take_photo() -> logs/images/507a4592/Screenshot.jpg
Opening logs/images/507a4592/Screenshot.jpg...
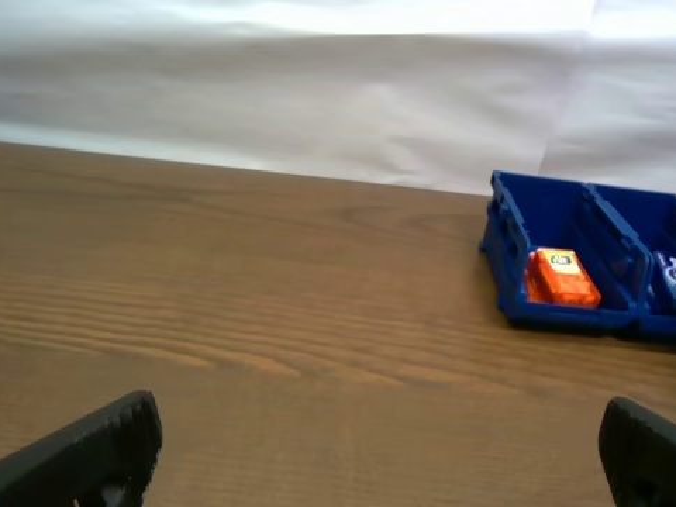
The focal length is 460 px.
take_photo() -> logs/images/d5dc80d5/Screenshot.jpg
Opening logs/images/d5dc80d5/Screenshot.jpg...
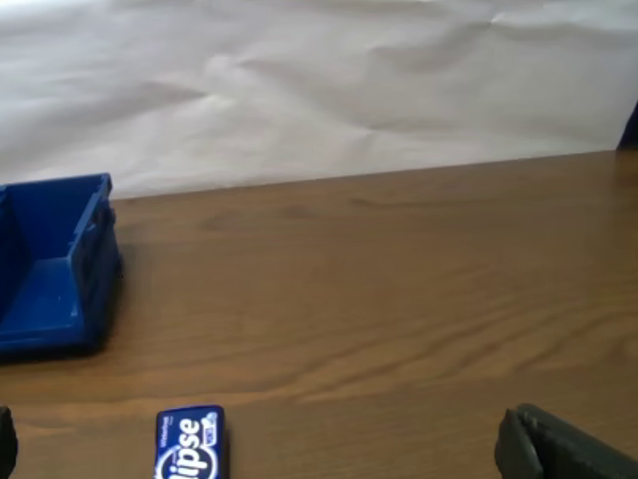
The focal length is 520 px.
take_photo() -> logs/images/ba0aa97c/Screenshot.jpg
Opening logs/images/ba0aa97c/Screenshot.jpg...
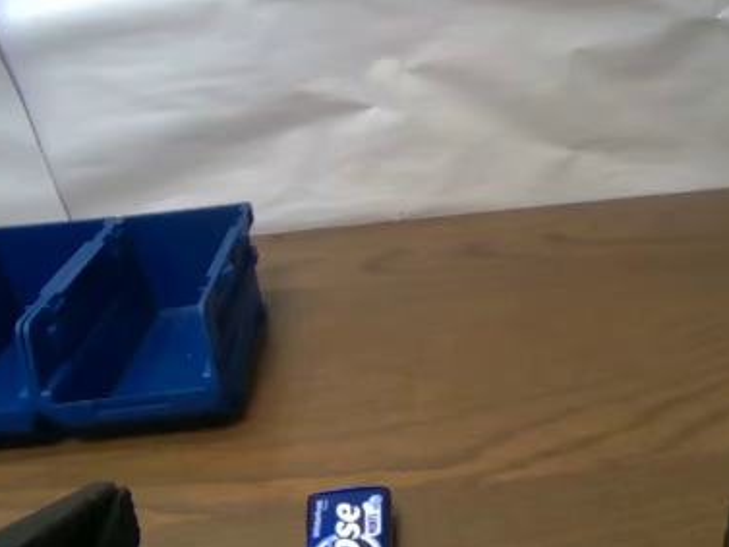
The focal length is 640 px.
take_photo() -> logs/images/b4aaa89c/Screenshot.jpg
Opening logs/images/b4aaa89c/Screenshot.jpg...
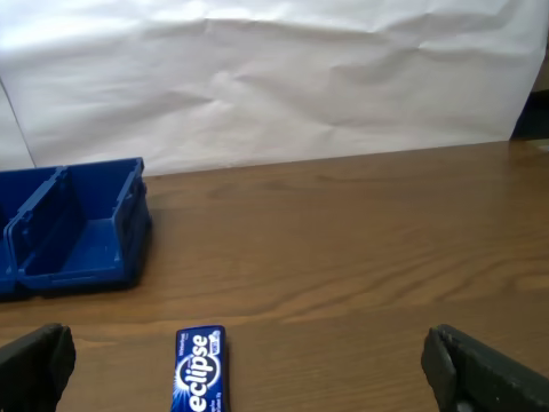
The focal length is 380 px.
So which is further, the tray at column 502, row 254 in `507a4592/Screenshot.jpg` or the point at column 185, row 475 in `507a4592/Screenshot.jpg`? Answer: The tray at column 502, row 254 in `507a4592/Screenshot.jpg` lies farther out.
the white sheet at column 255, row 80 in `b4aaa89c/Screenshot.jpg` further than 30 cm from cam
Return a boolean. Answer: True
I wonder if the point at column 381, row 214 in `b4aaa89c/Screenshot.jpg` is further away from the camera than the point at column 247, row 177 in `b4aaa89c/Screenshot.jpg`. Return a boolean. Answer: False
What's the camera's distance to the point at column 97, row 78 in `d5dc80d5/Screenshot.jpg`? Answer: 53.0 cm, roughly.
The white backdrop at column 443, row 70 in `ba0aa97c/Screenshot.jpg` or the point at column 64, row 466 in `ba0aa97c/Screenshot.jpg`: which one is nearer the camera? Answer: Looks like the point at column 64, row 466 in `ba0aa97c/Screenshot.jpg`.
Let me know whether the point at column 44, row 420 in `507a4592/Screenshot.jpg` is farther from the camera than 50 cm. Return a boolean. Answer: False
